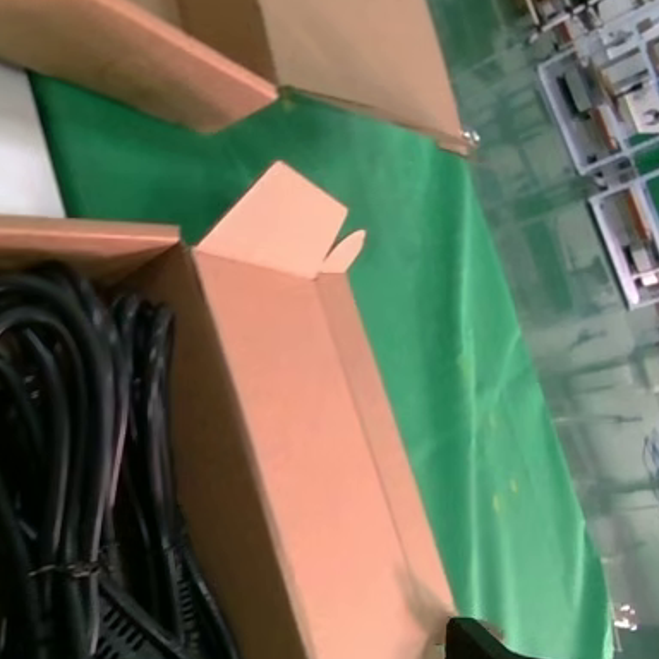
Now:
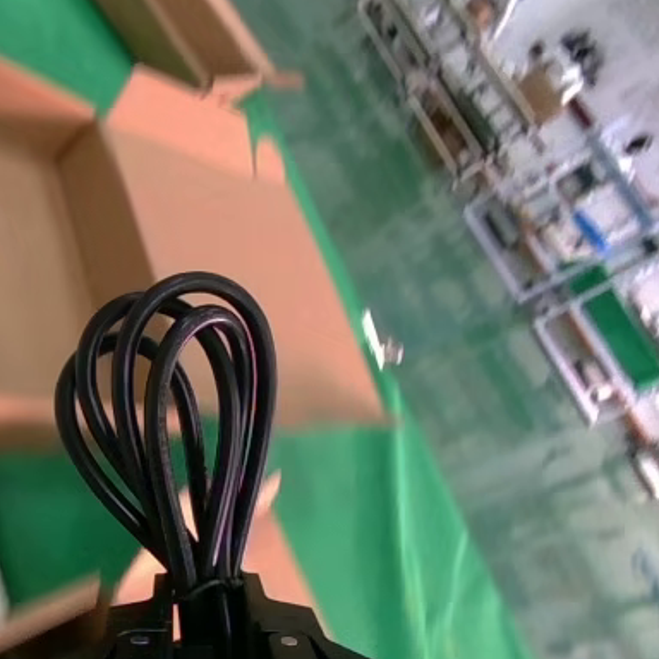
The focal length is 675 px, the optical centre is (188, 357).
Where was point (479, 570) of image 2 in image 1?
[528, 365]
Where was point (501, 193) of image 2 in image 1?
[583, 51]
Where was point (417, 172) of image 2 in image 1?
[494, 21]
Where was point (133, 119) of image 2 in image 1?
out of view
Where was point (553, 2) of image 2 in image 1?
out of view
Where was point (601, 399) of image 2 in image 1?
[646, 284]
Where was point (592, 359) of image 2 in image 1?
[644, 243]
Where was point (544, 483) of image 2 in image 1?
[571, 364]
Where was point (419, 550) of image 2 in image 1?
[474, 329]
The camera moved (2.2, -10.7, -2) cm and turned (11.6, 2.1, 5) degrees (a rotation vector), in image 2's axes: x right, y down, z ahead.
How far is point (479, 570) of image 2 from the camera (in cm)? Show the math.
Match in image 1: (528, 365)
Lens distortion: small
With the camera's turn undone = (528, 365) rotated by (-11.6, -2.1, -5) degrees = (509, 473)
Shift in y = 473 - 570 = -97 px
Pixels from centre = 473 - 357 = 116 px
Depth = (focal length × move down - pixels from centre × move ahead) / shift = (675 × (-10.7) - 116 × (-2)) / (-97) = (-7222.5 - (-232)) / (-97) = -6990.5 / (-97) = 72.1 cm
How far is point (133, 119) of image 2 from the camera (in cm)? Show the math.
Match in image 1: out of view, so can't triangulate
Estimated depth ≈ 49.9 cm
